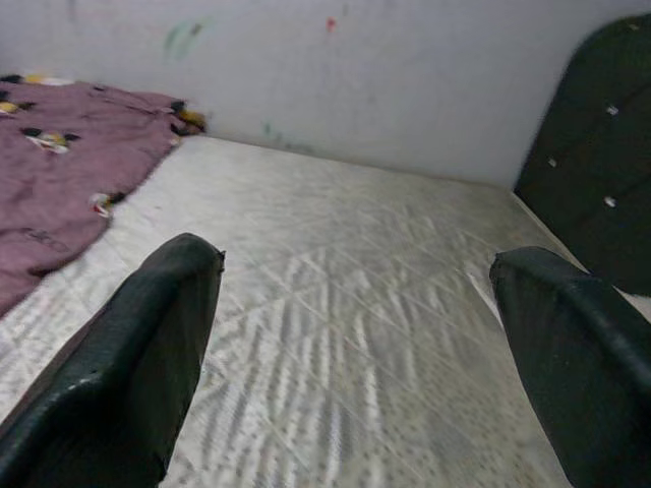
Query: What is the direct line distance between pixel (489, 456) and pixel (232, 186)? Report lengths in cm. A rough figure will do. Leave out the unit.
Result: 80
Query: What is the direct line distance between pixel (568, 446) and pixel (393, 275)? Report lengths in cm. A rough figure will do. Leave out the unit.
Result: 77
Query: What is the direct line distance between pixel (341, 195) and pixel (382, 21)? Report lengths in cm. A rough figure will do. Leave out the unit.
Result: 52
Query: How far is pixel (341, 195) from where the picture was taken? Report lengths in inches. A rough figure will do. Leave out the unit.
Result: 44
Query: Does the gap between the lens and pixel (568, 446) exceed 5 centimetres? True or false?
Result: True
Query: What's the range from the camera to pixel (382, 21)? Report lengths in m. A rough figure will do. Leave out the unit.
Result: 1.18
